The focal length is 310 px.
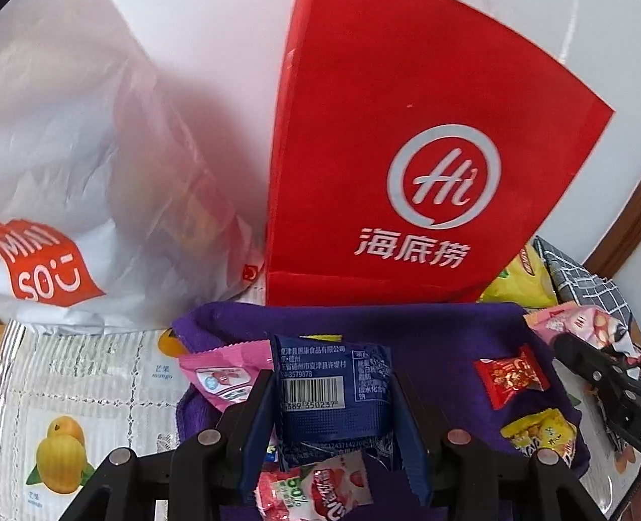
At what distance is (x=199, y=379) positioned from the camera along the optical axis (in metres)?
0.15

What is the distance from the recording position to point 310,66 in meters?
0.14

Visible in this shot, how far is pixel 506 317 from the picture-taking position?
29.1 cm

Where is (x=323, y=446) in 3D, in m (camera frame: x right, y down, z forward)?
(0.000, 0.064, 0.093)

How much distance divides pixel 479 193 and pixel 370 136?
0.309 ft

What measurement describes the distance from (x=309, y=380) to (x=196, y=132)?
0.25m

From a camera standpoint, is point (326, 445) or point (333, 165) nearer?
point (326, 445)

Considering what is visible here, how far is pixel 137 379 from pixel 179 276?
9.4 centimetres

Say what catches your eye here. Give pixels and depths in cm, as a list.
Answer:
- purple towel (439, 338): 28.1 cm
- blue barcoded snack packet (333, 393): 9.8 cm

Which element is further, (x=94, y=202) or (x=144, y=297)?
(x=144, y=297)

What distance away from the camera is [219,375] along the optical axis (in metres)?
0.15

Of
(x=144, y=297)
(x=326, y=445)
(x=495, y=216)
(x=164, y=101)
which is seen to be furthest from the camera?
(x=495, y=216)

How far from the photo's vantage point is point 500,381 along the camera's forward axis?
24.5cm

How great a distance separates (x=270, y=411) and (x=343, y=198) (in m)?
0.15

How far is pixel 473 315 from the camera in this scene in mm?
283

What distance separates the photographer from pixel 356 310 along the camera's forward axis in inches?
9.90

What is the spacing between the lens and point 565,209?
1.284ft

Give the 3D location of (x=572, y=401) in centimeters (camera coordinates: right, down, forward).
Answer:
(30.6, 15.9, 25.1)
